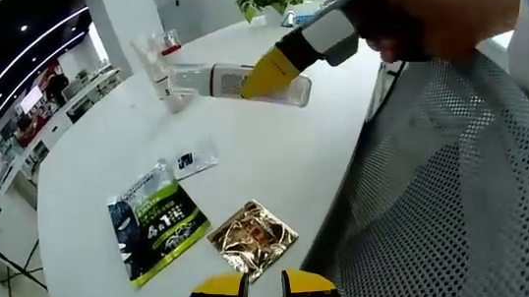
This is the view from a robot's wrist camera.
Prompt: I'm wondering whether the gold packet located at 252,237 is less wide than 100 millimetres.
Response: yes

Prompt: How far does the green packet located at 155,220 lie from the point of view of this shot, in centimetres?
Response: 21.6

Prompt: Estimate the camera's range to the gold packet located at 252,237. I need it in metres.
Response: 0.185

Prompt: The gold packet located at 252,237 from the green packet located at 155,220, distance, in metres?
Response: 0.119

